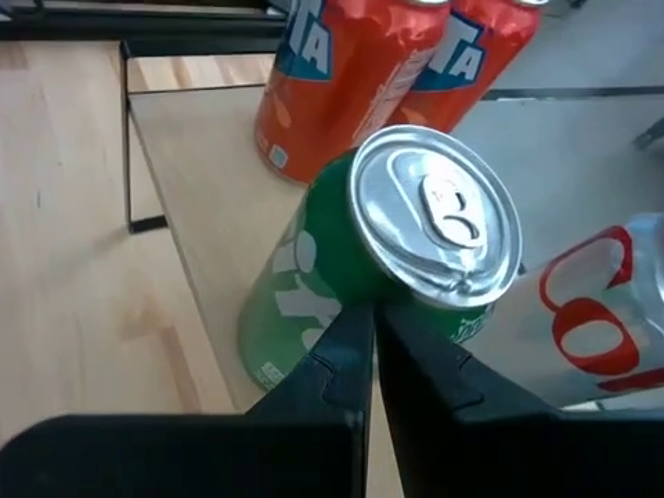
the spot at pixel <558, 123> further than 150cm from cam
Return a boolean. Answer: True
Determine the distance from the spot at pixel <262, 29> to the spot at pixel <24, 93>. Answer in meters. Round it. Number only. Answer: 0.26
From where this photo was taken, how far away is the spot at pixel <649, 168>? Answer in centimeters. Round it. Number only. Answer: 238
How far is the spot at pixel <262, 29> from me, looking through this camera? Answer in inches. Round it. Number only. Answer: 20
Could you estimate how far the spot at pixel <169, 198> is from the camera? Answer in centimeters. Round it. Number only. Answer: 23
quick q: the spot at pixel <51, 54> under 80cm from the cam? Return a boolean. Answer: True
